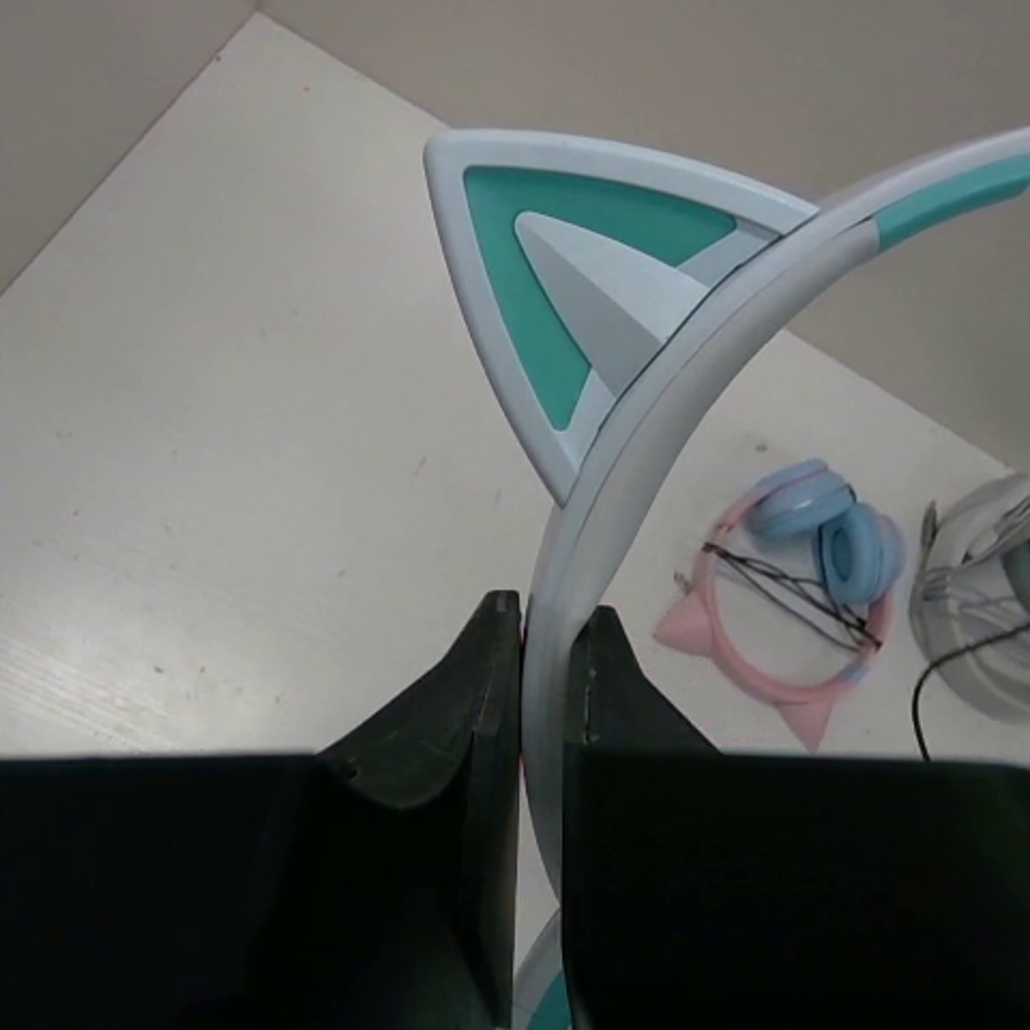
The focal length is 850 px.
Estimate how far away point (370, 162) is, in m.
0.72
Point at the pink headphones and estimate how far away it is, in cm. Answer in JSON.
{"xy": [805, 498], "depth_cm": 69.3}
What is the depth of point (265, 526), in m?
0.59
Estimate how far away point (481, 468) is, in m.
0.67
